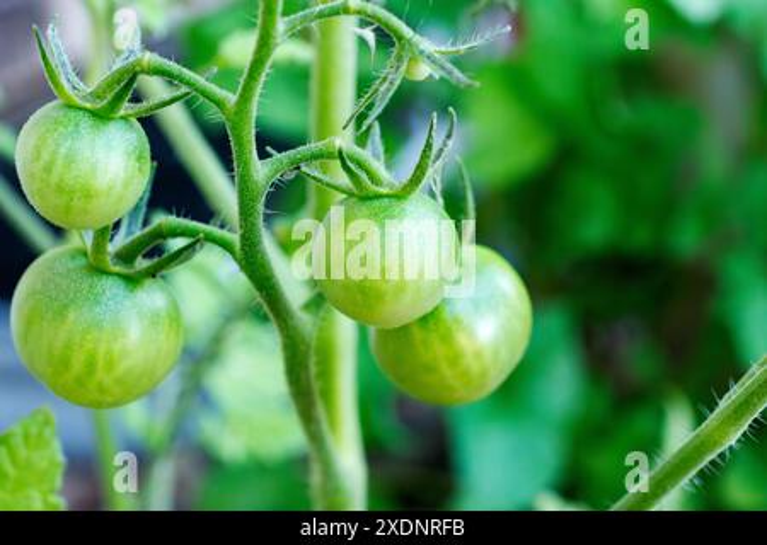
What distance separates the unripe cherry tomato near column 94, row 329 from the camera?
31.5 cm, roughly.

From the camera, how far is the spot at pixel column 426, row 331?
33.2 cm, roughly.

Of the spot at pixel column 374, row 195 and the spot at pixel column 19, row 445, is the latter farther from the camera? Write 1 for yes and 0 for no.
1

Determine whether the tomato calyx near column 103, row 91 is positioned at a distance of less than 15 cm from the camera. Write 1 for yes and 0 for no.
0

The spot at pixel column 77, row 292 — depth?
31.6 cm from the camera.

